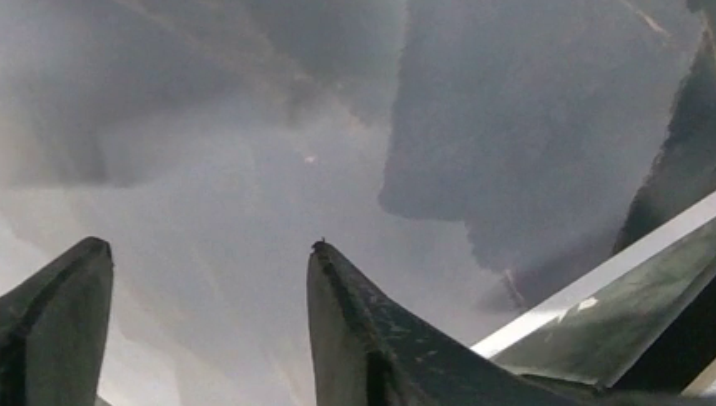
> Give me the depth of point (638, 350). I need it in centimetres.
32.6 cm
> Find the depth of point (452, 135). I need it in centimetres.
20.0 cm
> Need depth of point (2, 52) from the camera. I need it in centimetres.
13.3 cm
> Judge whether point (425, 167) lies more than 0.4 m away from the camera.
no
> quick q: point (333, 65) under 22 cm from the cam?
yes
